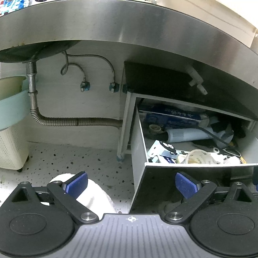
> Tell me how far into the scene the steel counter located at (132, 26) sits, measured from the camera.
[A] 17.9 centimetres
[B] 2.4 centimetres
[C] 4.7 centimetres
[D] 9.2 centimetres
A
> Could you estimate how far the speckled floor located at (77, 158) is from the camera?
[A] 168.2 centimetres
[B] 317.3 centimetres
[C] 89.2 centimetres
C
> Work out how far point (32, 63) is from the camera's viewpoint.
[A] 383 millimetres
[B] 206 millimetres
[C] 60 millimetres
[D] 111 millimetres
A
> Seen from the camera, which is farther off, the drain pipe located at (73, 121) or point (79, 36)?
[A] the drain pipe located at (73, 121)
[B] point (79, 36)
A
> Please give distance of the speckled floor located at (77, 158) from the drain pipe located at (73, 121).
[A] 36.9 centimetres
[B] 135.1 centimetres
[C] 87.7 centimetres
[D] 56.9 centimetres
A
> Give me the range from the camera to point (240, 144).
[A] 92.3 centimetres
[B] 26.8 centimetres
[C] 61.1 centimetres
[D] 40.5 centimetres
D
